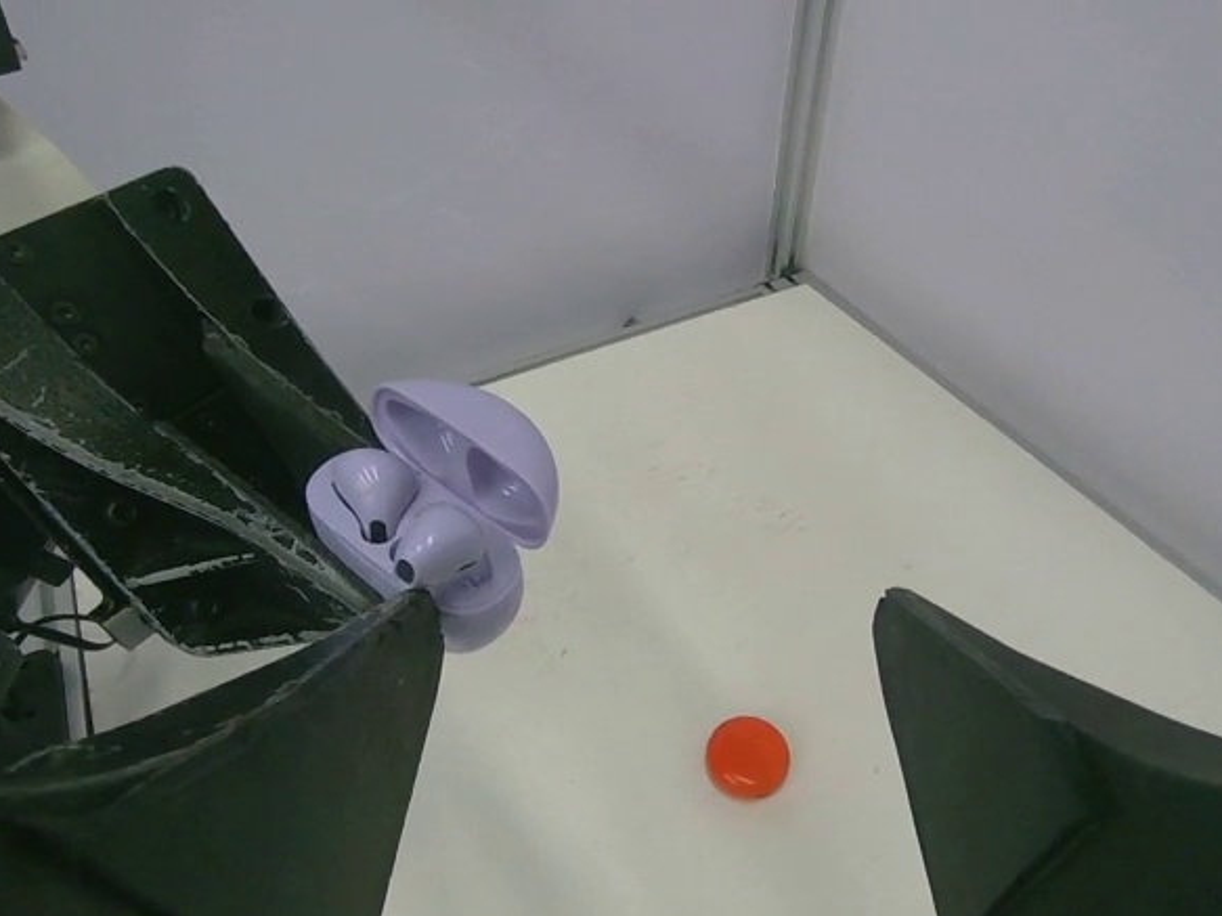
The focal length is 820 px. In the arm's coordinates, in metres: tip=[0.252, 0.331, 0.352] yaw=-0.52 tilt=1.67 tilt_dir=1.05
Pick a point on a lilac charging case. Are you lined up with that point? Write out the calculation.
Lilac charging case: pixel (476, 451)
Spot straight below the gripper: below the picture
Offset right in the picture ~ -0.036 m
Offset up in the picture ~ 0.024 m
Picture right, in the arm's axes = (cos(yaw), sin(yaw)) = (cos(-0.52), sin(-0.52)) = (0.868, -0.497)
Picture up, in the arm's axes = (-sin(yaw), cos(yaw)) = (0.497, 0.868)
Move = offset right * picture right + offset up * picture up = -0.036 * (0.868, -0.497) + 0.024 * (0.497, 0.868) = (-0.019, 0.039) m
New position = tip + move = (0.252, 0.331) + (-0.019, 0.039) = (0.233, 0.370) m
Length of the move = sqrt((-0.019)**2 + 0.039**2) = 0.043 m
Lined up (within 0.02 m)? 0.043 >= 0.02, so no
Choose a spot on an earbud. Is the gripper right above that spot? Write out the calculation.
Earbud: pixel (374, 483)
Spot straight below the gripper: below the picture
Offset right in the picture ~ -0.054 m
Offset up in the picture ~ 0.018 m
Picture right, in the arm's axes = (cos(yaw), sin(yaw)) = (cos(-0.52), sin(-0.52)) = (0.868, -0.497)
Picture up, in the arm's axes = (-sin(yaw), cos(yaw)) = (0.497, 0.868)
Move = offset right * picture right + offset up * picture up = -0.054 * (0.868, -0.497) + 0.018 * (0.497, 0.868) = (-0.038, 0.042) m
New position = tip + move = (0.252, 0.331) + (-0.038, 0.042) = (0.214, 0.373) m
Length of the move = sqrt((-0.038)**2 + 0.042**2) = 0.057 m
Lined up (within 0.02 m)? 0.057 >= 0.02, so no
